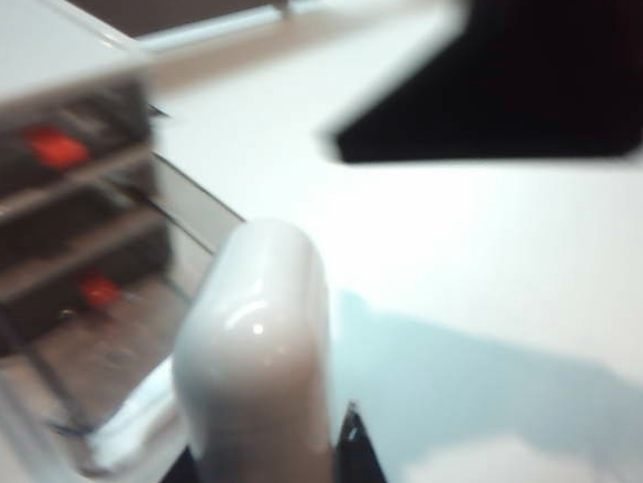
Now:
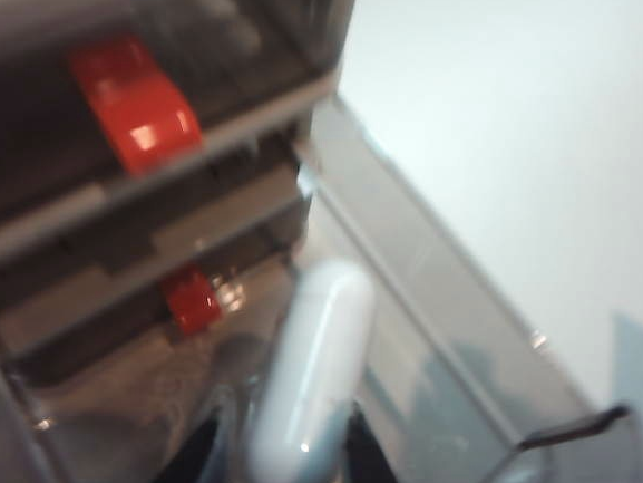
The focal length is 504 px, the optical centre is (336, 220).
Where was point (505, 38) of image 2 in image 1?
[310, 149]
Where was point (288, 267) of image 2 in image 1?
[169, 285]
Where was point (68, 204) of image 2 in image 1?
[27, 195]
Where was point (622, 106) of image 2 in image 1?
[386, 175]
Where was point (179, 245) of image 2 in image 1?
[87, 246]
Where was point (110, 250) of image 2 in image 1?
[47, 250]
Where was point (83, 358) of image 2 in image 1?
[31, 332]
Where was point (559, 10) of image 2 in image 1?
hidden
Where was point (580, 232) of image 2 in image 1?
[358, 242]
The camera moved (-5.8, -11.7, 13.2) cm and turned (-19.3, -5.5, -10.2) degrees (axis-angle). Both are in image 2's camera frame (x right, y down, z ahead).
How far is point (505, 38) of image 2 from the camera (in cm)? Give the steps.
Match in image 1: (310, 149)
Lens distortion: small
With the camera's turn undone = (310, 149) rotated by (19.3, 5.5, 10.2) degrees = (389, -39)
Disparity in x = 389 − 505 = -116 px
Pixels from centre = 389 − 336 = 53 px
Depth = (focal length × move right − pixels from centre × move ahead) ÷ disparity = (504 × (-5.8) − 53 × 13.2) ÷ (-116) = (-2923.2 − 699.6) ÷ (-116) = -3622.8 ÷ (-116) = 31.2 cm
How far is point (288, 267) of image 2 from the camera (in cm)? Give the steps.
Match in image 1: (169, 285)
Lens distortion: small
With the camera's turn undone = (169, 285) rotated by (19.3, 5.5, 10.2) degrees = (225, 88)
Disparity in y = 88 − 267 = -179 px
Pixels from centre = 88 − 220 = -132 px
Depth = (focal length × move down − pixels from centre × move ahead) ÷ disparity = (504 × (-11.7) − (-132) × 13.2) ÷ (-179) = (-5896.8 − (-1742.4)) ÷ (-179) = -4154.4 ÷ (-179) = 23.2 cm
